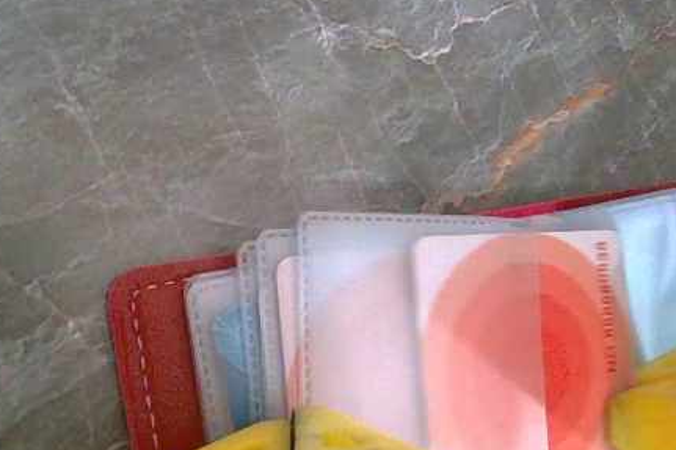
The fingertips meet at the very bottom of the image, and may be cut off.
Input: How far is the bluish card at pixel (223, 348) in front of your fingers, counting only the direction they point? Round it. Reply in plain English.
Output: About 1 centimetre, forward only.
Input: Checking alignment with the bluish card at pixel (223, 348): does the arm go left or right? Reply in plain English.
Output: From what I can see, left.
